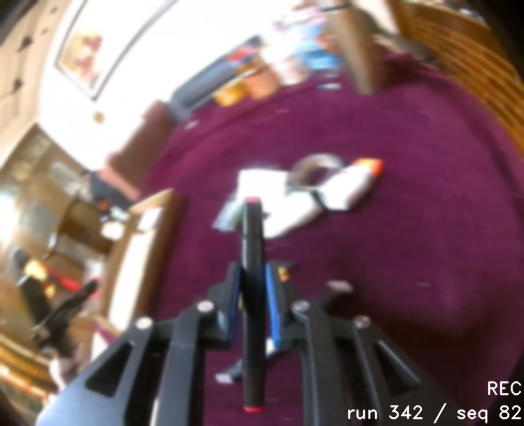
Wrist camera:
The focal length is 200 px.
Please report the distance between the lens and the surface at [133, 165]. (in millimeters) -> 1336 millimetres.
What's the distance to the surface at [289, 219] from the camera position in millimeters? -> 205 millimetres.
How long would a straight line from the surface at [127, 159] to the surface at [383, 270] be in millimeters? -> 1634 millimetres.
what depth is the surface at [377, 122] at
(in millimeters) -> 214 millimetres.
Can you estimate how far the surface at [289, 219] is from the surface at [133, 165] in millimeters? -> 1530 millimetres.
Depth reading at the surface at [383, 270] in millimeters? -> 138 millimetres.
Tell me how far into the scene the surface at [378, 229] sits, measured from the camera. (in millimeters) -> 158 millimetres.
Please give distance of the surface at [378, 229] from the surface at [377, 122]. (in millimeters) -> 159 millimetres.
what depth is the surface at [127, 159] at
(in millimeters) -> 1291 millimetres.
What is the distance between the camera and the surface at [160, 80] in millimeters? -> 1466 millimetres.
